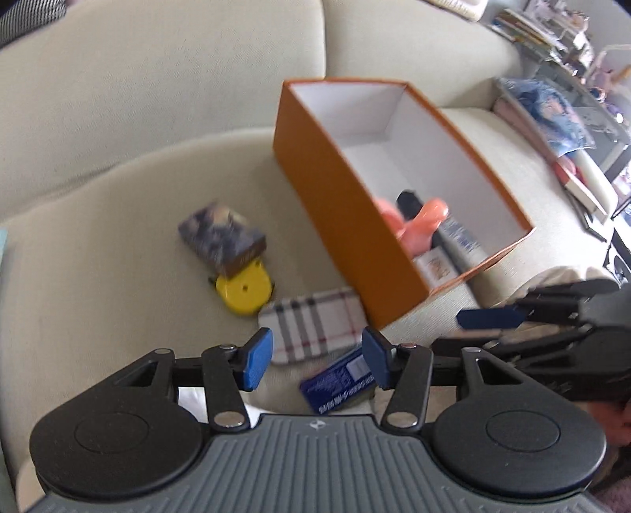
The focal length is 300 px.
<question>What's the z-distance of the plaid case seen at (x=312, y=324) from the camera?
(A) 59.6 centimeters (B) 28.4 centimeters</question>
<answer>B</answer>
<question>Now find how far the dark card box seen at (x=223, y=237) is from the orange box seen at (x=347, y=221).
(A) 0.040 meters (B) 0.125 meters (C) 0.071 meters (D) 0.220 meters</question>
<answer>B</answer>
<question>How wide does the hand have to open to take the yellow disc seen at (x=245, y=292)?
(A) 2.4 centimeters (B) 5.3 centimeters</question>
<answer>B</answer>
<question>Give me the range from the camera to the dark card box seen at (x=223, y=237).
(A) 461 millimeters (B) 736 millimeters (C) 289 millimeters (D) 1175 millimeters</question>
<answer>C</answer>
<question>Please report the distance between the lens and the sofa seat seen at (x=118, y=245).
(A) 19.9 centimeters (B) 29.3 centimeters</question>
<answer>B</answer>
